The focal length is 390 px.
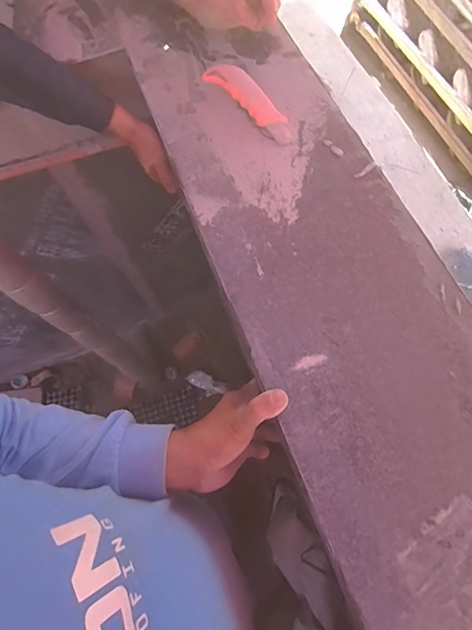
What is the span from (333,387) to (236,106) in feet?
1.240

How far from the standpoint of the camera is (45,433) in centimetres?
37.1

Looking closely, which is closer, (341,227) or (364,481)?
(364,481)

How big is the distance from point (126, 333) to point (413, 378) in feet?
4.272

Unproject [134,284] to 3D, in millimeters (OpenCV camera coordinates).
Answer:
(-304, -95, 1190)

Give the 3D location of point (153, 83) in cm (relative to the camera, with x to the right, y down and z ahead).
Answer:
(-11.4, -32.1, 52.6)

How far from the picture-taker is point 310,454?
357 millimetres

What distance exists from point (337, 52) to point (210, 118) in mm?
932

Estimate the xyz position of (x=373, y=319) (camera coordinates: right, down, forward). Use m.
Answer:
(0.140, 0.003, 0.392)

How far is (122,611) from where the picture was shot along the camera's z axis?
23.6 cm

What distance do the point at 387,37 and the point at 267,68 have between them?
6.839 feet

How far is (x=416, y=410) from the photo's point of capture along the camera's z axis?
36.1cm

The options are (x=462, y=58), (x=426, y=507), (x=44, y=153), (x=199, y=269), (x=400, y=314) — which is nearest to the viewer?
(x=426, y=507)

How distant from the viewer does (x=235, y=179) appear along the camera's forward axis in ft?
1.509

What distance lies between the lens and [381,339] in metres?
0.385

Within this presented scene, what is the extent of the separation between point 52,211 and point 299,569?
1.149 metres

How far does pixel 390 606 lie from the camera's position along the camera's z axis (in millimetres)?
317

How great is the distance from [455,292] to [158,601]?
1.204 feet

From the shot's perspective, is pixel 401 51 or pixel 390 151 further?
pixel 401 51

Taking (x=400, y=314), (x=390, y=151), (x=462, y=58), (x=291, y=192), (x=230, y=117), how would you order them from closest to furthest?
1. (x=400, y=314)
2. (x=291, y=192)
3. (x=230, y=117)
4. (x=390, y=151)
5. (x=462, y=58)

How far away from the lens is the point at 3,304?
1.115m

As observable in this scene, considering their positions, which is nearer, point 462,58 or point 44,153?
point 44,153

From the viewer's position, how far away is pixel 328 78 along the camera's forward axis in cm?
111.4
